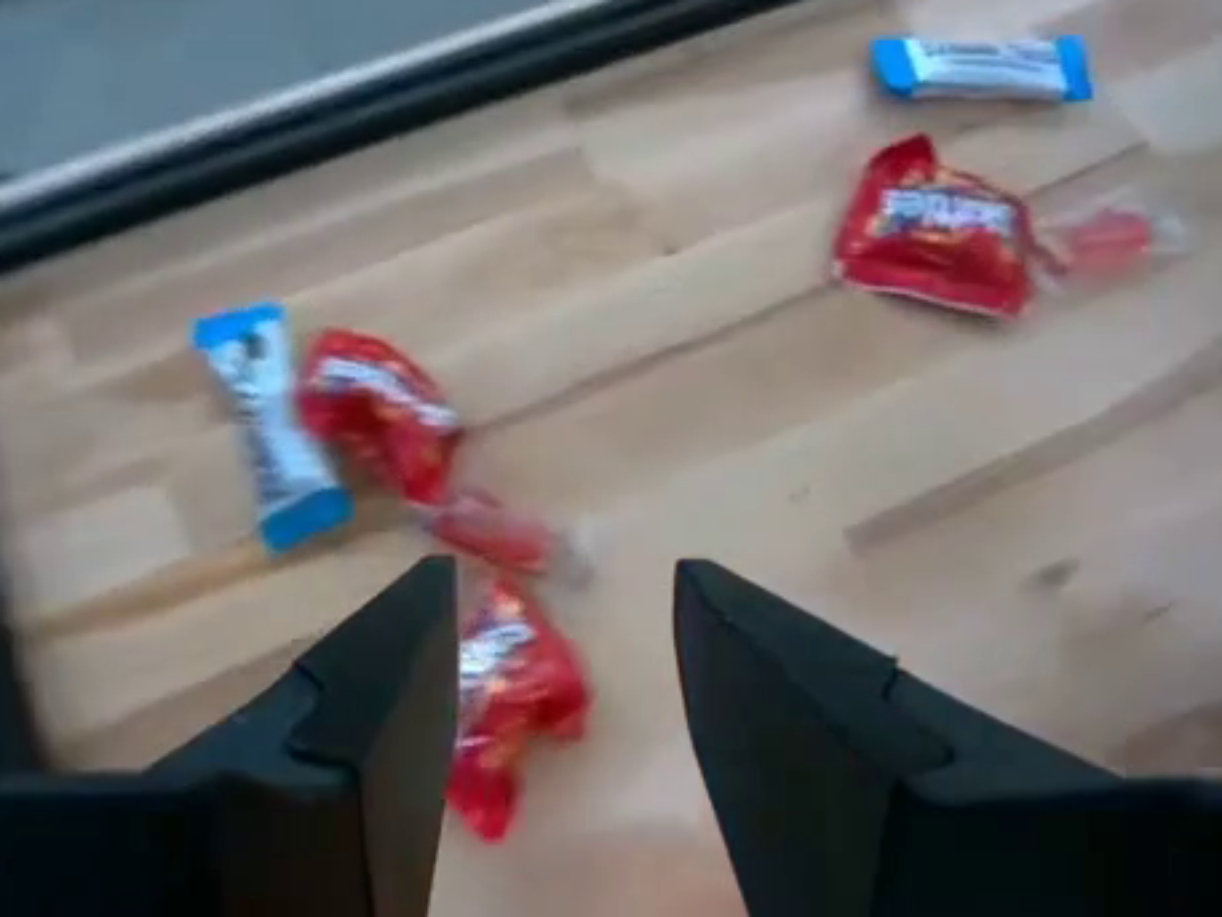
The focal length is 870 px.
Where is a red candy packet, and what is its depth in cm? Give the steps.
Position in the image: (522, 677)
Opposite edges: (511, 818), (532, 600)
Size in pixels = √((532 - 511)² + (818 - 600)²) = 219 px
Actual size ≈ 7.2 cm
Depth = focal length · actual size / size in pixels = 870 · 7.2 / 219 = 28.6 cm
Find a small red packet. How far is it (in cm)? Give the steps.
Position in the image: (939, 247)
Opposite edges: (856, 194), (1031, 281)
Size in pixels = √((1031 - 856)² + (281 - 194)²) = 195 px
Actual size ≈ 7.9 cm
Depth = focal length · actual size / size in pixels = 870 · 7.9 / 195 = 35.2 cm
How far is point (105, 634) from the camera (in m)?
0.31
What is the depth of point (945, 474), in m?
0.34
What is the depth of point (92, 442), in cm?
33.4
